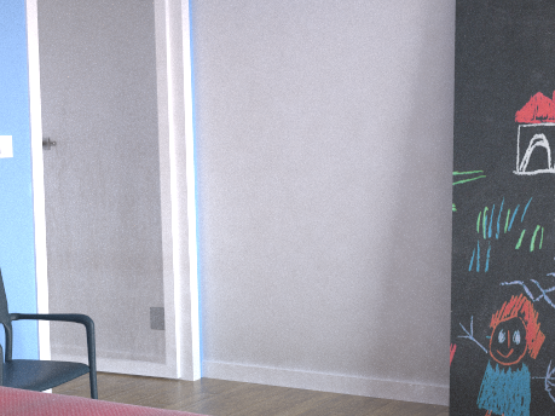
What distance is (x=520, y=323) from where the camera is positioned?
155 inches

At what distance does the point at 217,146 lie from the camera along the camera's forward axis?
15.8 ft

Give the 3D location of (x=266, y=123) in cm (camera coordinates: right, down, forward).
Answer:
(-5, -37, 467)

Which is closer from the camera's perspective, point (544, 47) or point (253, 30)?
point (544, 47)

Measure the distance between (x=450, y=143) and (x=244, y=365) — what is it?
139 cm

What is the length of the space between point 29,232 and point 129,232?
1013 mm

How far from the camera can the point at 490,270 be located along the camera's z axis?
4011 millimetres

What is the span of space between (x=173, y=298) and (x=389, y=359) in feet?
3.41

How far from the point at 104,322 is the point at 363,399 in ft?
4.38

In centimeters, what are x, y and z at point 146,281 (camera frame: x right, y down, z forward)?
(-60, 34, 492)

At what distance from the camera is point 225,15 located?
4733mm

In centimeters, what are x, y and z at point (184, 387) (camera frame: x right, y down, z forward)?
(-41, 79, 473)

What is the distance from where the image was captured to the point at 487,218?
4.02 m

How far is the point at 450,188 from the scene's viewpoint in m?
4.25

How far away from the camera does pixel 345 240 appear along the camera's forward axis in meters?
4.51

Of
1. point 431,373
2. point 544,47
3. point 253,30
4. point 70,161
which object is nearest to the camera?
point 544,47

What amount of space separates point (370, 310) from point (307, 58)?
1.09m

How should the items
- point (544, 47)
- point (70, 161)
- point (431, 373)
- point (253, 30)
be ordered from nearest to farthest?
point (544, 47), point (431, 373), point (253, 30), point (70, 161)

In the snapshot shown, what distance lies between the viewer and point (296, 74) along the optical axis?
457cm

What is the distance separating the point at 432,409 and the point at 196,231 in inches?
52.9

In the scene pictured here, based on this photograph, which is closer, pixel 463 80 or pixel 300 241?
pixel 463 80

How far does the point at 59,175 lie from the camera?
5.10 m
